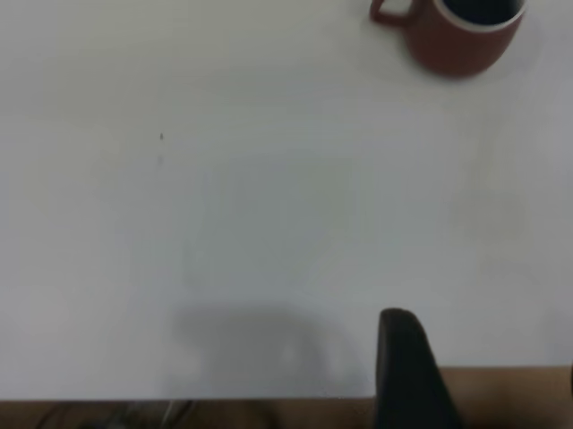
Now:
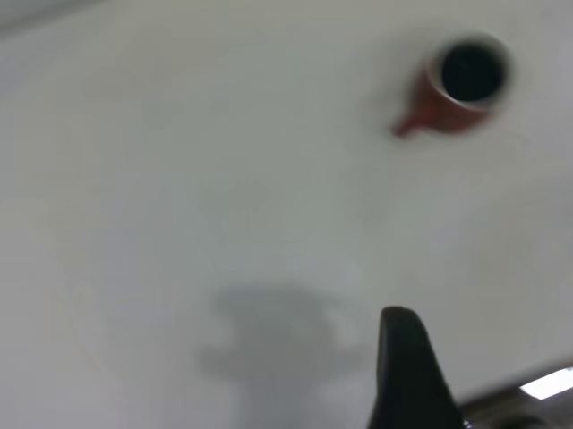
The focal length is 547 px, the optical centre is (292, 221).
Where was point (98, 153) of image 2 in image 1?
out of view
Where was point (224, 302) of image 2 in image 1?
[300, 157]
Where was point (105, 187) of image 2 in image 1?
out of view
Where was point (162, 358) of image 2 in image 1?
[210, 191]
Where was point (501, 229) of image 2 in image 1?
out of view
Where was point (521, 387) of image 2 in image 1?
out of view
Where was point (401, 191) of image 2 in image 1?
[547, 109]
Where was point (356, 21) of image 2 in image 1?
out of view
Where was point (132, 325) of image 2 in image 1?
[189, 144]
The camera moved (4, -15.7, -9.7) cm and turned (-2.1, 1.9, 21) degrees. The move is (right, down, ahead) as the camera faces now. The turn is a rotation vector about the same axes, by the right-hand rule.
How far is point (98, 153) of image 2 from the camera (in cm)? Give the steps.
In image 1: out of view, so can't triangulate
Estimated depth: about 60.9 cm
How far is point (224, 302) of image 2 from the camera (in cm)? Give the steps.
In image 1: (300, 157)
Lens distortion: small
With the camera's turn undone = (300, 157) rotated by (2.1, -1.9, -21) degrees = (255, 142)
Disparity in y = 142 - 302 = -160 px
Pixels from centre = 142 - 221 = -79 px
Depth = (focal length * move down - pixels from centre * move ahead) / disparity = (547 * (-15.7) - (-79) * (-9.7)) / (-160) = (-8587.9 - 766.3) / (-160) = -9354.2 / (-160) = 58.5 cm
